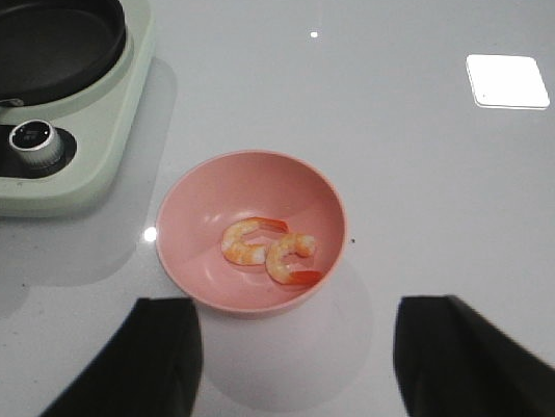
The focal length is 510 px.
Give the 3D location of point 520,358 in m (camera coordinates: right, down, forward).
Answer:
(0.043, 0.026, 0.090)

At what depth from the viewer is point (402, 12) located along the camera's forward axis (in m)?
0.59

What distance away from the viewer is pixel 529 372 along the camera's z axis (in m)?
0.09

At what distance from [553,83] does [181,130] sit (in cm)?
38.5

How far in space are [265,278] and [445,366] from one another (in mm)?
302

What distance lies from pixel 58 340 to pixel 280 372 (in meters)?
0.16

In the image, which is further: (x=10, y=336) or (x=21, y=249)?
(x=21, y=249)

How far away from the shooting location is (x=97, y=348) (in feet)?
1.22

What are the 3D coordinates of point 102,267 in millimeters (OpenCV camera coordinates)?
(-137, 46, 406)

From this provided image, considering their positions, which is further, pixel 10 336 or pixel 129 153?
pixel 129 153

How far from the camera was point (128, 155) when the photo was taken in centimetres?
46.8

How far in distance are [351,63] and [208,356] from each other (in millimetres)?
339

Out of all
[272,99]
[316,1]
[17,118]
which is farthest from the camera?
[316,1]

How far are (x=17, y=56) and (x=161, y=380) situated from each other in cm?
45.9

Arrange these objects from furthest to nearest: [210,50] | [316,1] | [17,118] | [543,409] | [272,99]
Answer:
[316,1], [210,50], [272,99], [17,118], [543,409]

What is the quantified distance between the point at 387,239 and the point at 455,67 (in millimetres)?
236

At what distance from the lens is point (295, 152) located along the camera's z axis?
475 millimetres

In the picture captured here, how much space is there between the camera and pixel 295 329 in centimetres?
37.9

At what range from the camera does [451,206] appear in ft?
1.45

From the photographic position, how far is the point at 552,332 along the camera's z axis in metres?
0.38

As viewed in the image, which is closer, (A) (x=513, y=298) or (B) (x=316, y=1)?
(A) (x=513, y=298)

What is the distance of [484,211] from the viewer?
438 mm

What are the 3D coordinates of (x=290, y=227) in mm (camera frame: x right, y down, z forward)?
(10, 15, 411)
